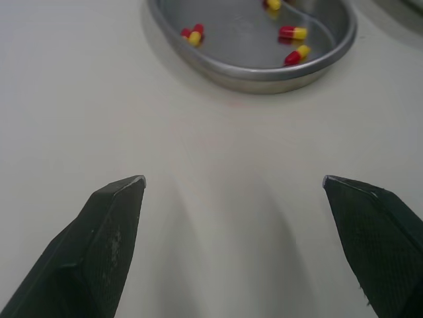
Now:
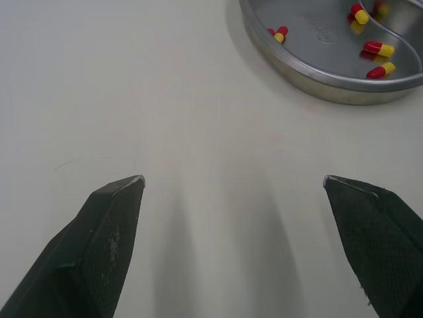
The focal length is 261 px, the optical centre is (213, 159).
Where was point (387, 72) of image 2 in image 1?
[303, 55]
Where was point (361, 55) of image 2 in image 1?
[278, 40]
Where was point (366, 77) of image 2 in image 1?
[283, 64]
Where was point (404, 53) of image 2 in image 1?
[317, 32]
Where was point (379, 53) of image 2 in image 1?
[294, 36]
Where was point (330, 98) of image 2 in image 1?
[252, 91]
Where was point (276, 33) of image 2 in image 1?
[192, 32]
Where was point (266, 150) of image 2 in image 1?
[196, 156]
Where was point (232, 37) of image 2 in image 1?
[150, 43]
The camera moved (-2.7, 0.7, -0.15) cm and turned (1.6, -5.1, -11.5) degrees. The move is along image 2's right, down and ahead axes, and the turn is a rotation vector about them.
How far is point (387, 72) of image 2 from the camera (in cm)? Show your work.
In image 1: (303, 55)
Lens distortion: small
With the camera's turn undone = (303, 55) rotated by (-1.6, 5.1, 11.5) degrees = (348, 82)
Disparity in x = 348 - 387 = -39 px
Pixels from centre = 348 - 213 = 135 px
Depth = (focal length · move right - pixels from centre · move ahead) / disparity = (261 · (-2.7) - 135 · (-0.15)) / (-39) = (-704.7 - (-20.25)) / (-39) = -684.45 / (-39) = 17.6 cm
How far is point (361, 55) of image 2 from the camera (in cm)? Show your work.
In image 1: (278, 40)
Lens distortion: small
With the camera's turn undone = (278, 40) rotated by (-1.6, 5.1, 11.5) degrees = (325, 63)
Disparity in x = 325 - 361 = -36 px
Pixels from centre = 325 - 213 = 112 px
Depth = (focal length · move right - pixels from centre · move ahead) / disparity = (261 · (-2.7) - 112 · (-0.15)) / (-36) = (-704.7 - (-16.8)) / (-36) = -687.9 / (-36) = 19.1 cm
